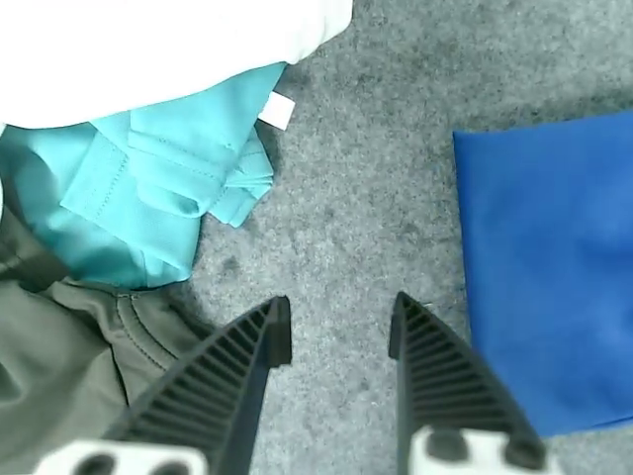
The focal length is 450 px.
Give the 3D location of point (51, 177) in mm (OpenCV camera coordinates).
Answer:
(-125, -29, 212)

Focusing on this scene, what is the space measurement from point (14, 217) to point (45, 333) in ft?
0.191

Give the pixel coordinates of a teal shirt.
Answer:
(130, 189)

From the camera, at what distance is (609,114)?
226mm

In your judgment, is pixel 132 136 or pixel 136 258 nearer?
pixel 132 136

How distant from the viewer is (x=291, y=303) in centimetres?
24.7

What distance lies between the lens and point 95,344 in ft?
0.715

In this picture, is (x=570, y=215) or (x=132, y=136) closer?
(x=132, y=136)

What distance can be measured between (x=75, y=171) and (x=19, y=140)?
0.028 m

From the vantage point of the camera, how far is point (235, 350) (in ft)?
0.350

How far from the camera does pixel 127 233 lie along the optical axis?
0.218m

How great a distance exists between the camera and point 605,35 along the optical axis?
220mm

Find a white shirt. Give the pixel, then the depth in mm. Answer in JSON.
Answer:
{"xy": [149, 41], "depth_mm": 153}

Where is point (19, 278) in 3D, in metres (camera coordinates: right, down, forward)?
(-0.136, 0.018, 0.206)

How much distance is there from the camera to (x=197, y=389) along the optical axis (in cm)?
9.3

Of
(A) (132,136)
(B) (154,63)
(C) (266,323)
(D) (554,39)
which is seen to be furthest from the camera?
(D) (554,39)

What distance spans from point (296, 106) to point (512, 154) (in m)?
0.112

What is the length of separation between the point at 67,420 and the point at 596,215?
0.961ft

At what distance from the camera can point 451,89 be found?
0.227 metres
